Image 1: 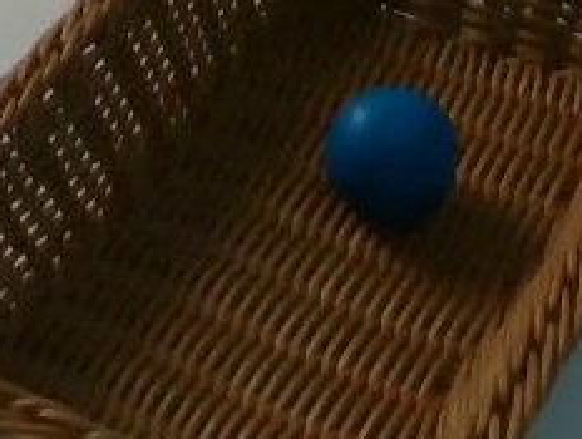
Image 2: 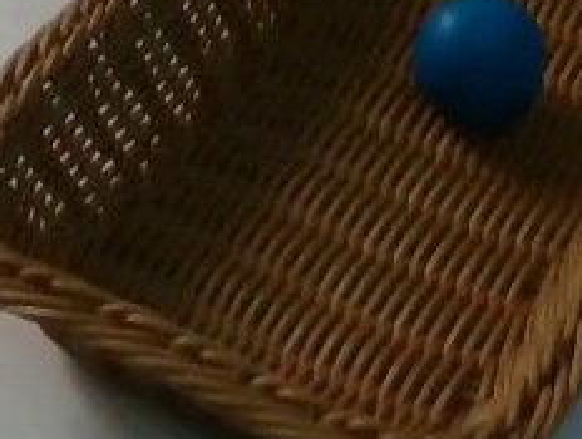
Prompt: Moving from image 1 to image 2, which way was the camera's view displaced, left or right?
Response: Left.

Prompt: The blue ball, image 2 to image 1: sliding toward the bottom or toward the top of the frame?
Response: Toward the bottom.

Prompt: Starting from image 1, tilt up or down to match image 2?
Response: Down.

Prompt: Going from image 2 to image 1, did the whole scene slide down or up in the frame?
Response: Down.

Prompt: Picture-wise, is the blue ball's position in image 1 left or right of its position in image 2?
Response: Left.

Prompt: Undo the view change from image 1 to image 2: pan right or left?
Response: Right.

